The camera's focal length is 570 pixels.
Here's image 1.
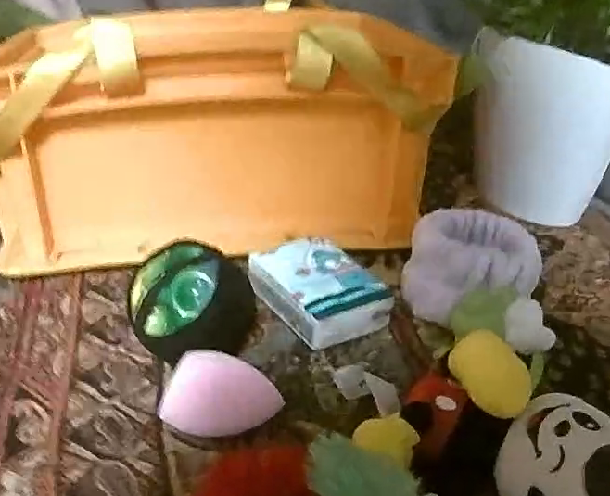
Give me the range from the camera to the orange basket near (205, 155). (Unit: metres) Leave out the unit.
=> 0.335
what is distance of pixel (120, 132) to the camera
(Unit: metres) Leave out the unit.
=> 0.314
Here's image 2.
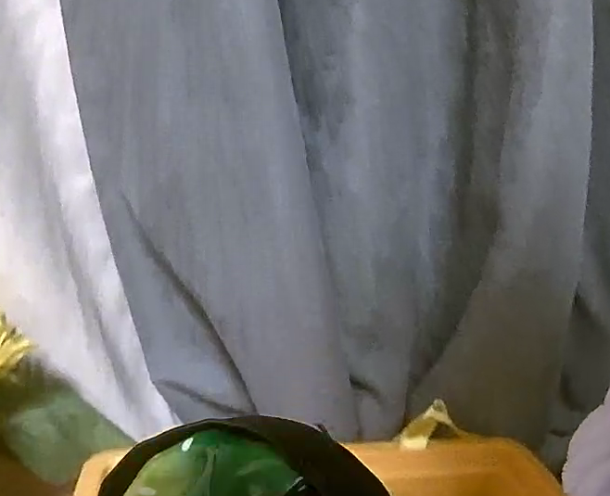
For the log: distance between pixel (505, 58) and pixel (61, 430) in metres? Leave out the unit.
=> 0.355
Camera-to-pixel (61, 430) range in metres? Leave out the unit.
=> 0.306
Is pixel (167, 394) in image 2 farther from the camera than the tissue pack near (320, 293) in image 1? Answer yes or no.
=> Yes
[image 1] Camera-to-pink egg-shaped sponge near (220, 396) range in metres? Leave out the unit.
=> 0.230
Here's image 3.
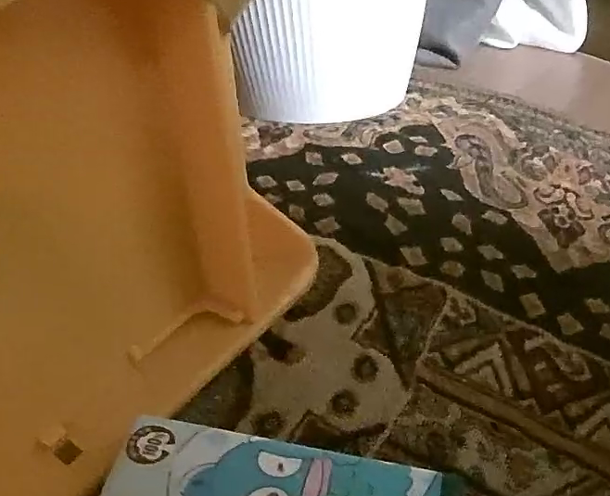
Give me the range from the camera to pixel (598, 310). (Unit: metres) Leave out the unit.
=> 0.177
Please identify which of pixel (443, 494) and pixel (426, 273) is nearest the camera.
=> pixel (443, 494)
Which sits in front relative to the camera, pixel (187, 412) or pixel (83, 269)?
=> pixel (83, 269)
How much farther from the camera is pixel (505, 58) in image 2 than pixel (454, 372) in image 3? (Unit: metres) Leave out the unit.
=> 0.172
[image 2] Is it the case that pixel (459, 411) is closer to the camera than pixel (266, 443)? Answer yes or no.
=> No
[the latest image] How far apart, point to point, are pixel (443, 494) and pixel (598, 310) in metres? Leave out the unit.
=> 0.111
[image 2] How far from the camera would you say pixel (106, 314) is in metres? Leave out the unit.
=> 0.400
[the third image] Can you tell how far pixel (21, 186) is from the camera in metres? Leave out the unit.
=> 0.097
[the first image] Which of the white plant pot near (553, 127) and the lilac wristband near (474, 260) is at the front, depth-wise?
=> lilac wristband
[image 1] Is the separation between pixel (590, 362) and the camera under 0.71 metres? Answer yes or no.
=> Yes
